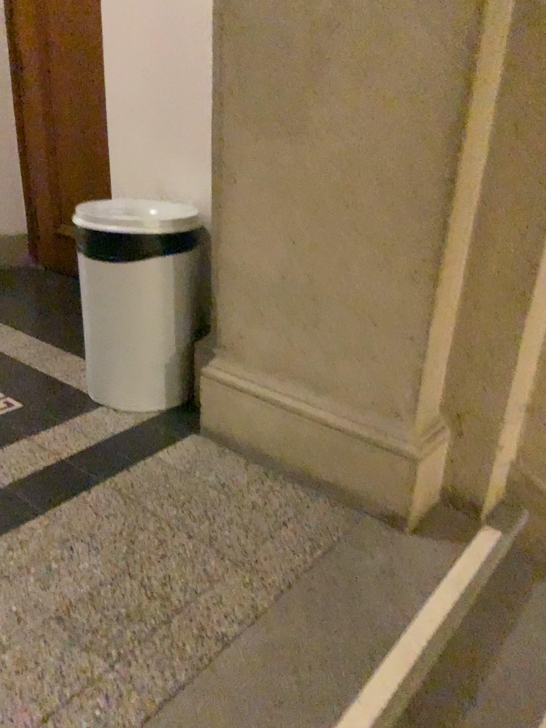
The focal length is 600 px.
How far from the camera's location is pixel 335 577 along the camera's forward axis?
1.55 m

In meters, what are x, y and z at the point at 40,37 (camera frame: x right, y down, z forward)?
(-1.33, -1.83, 3.46)

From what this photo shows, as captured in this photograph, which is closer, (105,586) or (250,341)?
(105,586)

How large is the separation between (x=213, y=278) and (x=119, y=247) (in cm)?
33

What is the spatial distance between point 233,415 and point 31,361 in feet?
3.92

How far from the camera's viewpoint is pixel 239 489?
1888 mm

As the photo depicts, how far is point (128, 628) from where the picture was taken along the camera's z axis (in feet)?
4.49

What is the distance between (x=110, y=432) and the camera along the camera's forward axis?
7.11 ft

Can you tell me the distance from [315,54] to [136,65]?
1104 millimetres

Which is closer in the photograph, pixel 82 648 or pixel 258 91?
pixel 82 648

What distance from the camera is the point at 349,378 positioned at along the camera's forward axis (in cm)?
173

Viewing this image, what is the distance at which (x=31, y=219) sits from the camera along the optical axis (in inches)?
156

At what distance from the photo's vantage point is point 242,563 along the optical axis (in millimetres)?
1586

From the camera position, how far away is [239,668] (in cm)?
129

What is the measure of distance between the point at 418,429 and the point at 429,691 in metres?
0.63

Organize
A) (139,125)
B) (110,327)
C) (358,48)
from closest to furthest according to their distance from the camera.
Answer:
(358,48) → (110,327) → (139,125)

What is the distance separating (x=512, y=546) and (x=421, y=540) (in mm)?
365

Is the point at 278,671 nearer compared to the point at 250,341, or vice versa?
the point at 278,671

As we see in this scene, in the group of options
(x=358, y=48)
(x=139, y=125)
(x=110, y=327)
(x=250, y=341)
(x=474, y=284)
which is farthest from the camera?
(x=139, y=125)

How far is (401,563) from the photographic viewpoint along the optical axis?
5.31ft

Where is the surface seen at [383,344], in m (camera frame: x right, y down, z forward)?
(0.30, -0.03, 1.63)

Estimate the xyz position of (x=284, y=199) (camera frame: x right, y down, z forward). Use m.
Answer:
(0.04, -0.44, 1.69)

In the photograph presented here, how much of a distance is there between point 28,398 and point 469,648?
1.80 metres
